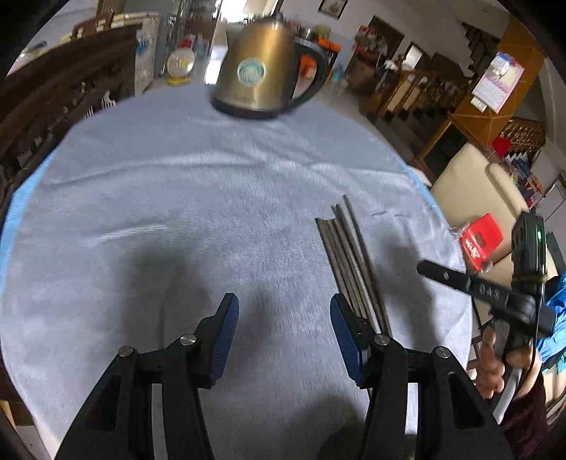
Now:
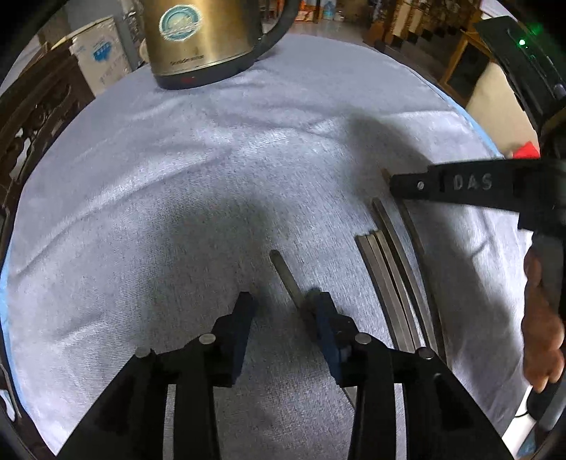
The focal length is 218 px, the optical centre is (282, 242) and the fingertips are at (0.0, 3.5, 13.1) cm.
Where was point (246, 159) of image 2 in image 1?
[273, 171]
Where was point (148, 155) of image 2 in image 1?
[214, 148]
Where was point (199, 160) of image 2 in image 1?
[246, 163]
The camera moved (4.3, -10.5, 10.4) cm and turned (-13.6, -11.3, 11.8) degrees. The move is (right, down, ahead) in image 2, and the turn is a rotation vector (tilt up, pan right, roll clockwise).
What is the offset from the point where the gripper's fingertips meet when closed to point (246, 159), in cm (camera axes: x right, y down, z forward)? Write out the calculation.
In image 1: (273, 171)
Lens distortion: small
Without the rotation = (273, 171) rotated by (13.6, 11.3, -11.8) degrees = (296, 107)
Shift in y = 107 - 159 = -52 px
Pixels from centre = 107 - 242 = -135 px
Depth = (focal length × move down - pixels from centre × move ahead) / shift = (218 × (-10.5) - (-135) × 10.4) / (-52) = (-2289 - (-1404)) / (-52) = -885 / (-52) = 17.0 cm
Right of the camera ≈ -3.0 cm
Down from the camera ≈ -7.0 cm
Offset = (right, down, depth) - fingertips = (-3.0, -7.0, 17.0) - (0.0, 3.5, 13.1) = (-3.0, -10.5, 3.9) cm
Would closing now pinch that exact spot? no
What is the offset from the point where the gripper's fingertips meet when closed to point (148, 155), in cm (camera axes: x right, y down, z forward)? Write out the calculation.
In image 1: (214, 148)
Lens distortion: too large to triangulate
Depth by eye ≈ 16.4 cm
Right of the camera ≈ -12.6 cm
Down from the camera ≈ -8.3 cm
Offset = (right, down, depth) - fingertips = (-12.6, -8.3, 16.4) - (0.0, 3.5, 13.1) = (-12.6, -11.8, 3.3) cm
Would closing now pinch that exact spot? no
